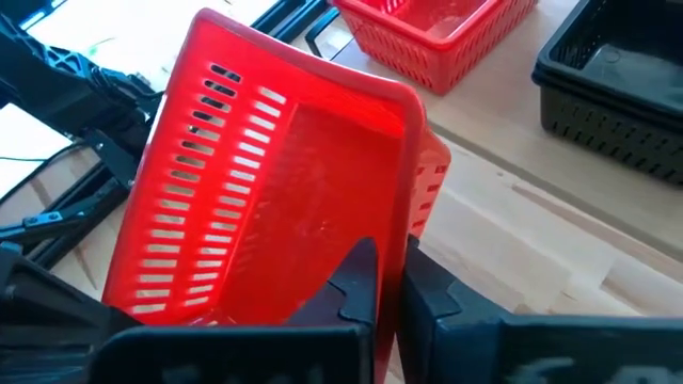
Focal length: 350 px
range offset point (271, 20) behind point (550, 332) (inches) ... 21.4
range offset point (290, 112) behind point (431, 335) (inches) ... 4.5
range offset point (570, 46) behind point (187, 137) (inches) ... 2.2
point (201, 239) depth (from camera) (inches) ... 6.6
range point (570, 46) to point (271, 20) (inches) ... 19.4
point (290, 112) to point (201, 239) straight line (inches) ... 3.0
